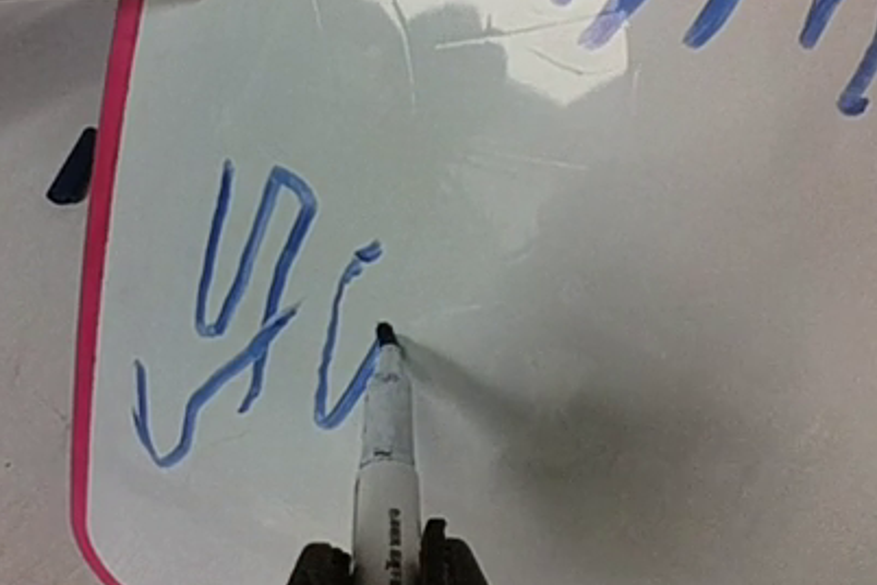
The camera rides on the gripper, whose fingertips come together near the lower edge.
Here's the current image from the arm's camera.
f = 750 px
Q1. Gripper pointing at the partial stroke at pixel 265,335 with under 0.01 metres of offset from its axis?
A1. nope

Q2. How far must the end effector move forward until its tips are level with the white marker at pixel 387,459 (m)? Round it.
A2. 0.02 metres

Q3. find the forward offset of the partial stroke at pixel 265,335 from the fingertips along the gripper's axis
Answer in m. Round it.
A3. 0.06 metres

